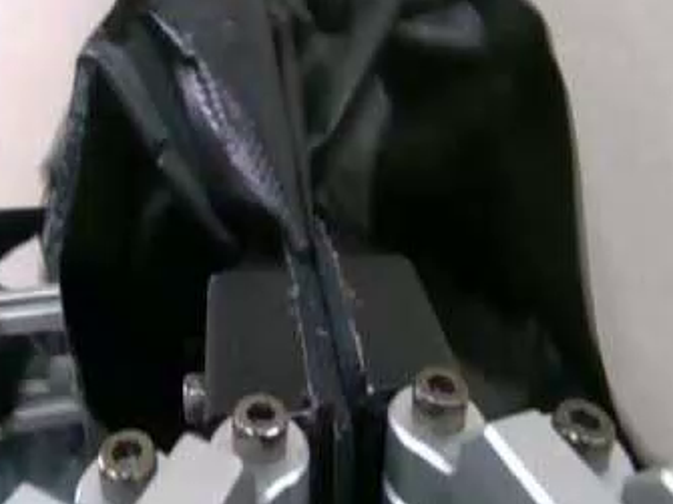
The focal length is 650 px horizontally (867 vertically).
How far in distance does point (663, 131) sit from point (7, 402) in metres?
0.311

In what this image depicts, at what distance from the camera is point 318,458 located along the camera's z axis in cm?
9.6

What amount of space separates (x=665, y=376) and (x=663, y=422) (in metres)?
0.020

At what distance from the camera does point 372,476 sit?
10.0 cm

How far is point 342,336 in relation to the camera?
0.109 m

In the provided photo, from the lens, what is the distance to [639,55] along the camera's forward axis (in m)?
0.326

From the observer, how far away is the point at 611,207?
1.140 feet

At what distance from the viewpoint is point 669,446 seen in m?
0.371

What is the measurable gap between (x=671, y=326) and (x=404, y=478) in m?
0.304

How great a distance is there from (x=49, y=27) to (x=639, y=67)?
1.123ft

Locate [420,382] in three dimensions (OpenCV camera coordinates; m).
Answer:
(0.011, 0.014, 0.095)

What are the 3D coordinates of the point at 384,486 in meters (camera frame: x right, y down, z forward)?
(0.006, 0.025, 0.097)

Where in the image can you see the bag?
(388, 95)

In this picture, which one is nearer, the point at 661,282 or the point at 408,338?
the point at 408,338

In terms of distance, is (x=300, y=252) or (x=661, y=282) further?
(x=661, y=282)

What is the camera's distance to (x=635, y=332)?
36.1cm

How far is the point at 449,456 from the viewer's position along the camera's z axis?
0.299 ft
